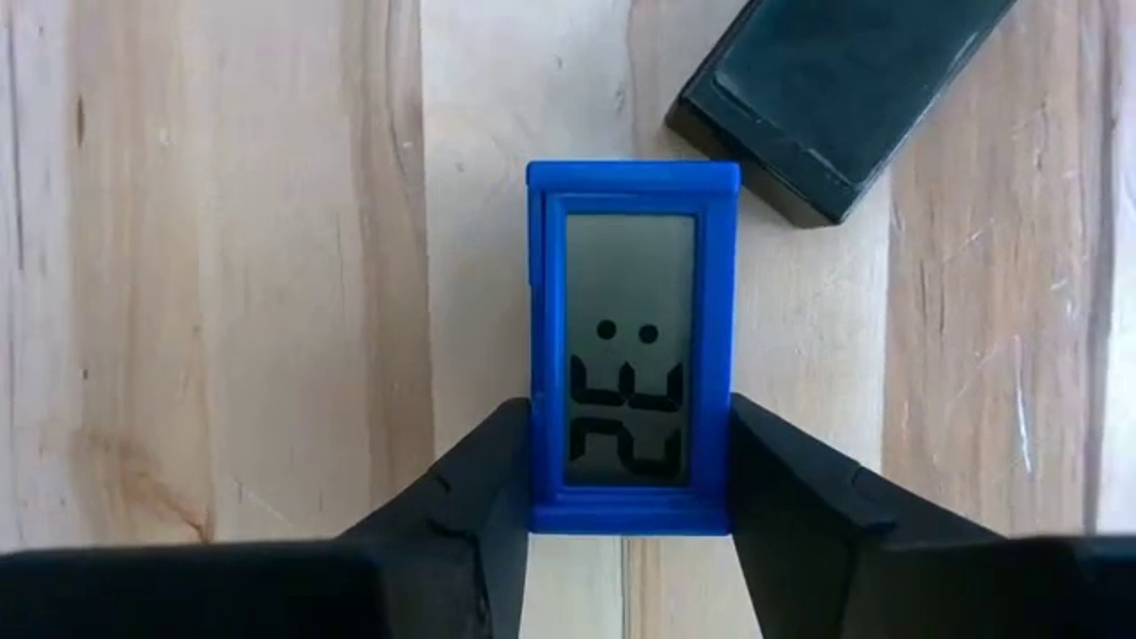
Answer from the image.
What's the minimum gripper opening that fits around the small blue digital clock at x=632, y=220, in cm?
about 3 centimeters
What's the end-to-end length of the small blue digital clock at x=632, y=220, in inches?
about 2 inches
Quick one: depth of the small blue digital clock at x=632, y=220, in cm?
about 9 centimeters
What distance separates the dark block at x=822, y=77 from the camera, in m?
about 0.09 meters
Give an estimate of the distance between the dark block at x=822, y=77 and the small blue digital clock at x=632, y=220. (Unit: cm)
about 4 centimeters
